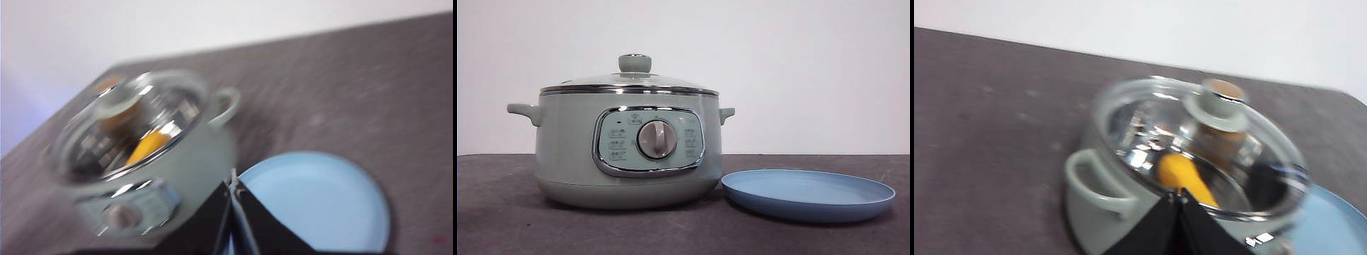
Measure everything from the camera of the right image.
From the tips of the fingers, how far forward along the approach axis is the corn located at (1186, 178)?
26.0 centimetres

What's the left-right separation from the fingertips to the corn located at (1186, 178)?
Right 1.0 centimetres

